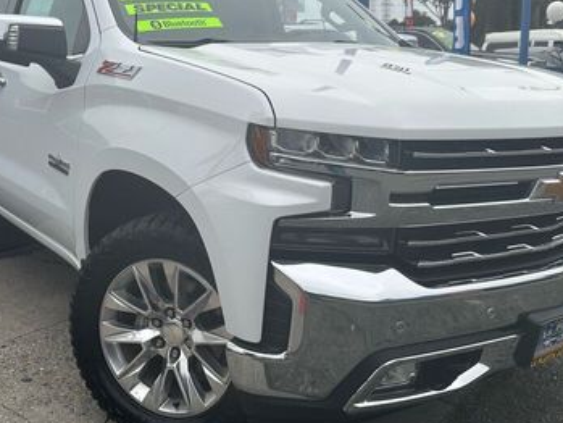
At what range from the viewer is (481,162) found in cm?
248

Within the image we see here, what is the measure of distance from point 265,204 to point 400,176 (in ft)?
1.30

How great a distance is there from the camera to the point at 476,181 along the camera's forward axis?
2464 millimetres

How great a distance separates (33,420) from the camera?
3.14 meters

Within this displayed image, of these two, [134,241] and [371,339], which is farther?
[134,241]

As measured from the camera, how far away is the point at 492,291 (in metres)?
2.49

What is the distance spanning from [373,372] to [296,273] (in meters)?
0.36

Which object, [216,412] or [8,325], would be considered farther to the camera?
[8,325]

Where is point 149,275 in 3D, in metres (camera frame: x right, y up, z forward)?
(-0.45, -0.22, 2.81)

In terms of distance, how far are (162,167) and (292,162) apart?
528 mm

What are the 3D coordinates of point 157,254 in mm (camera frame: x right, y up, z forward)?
(-415, -142, 2739)

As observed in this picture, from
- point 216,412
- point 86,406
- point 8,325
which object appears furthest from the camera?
point 8,325

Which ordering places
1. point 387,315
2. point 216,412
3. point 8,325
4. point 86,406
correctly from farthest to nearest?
point 8,325 > point 86,406 > point 216,412 > point 387,315

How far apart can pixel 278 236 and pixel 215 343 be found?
0.51 metres

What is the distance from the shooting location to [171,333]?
2.81 m

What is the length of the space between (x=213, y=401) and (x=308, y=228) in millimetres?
757

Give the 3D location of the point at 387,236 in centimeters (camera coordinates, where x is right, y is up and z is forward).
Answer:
(31, -7, 240)

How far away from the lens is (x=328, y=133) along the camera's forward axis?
2367 millimetres

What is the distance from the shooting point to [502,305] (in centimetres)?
252

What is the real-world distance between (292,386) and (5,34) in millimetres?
1874

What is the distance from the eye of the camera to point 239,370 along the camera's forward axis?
2.48 m

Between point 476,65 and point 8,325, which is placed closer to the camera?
point 476,65

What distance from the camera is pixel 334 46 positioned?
11.7ft
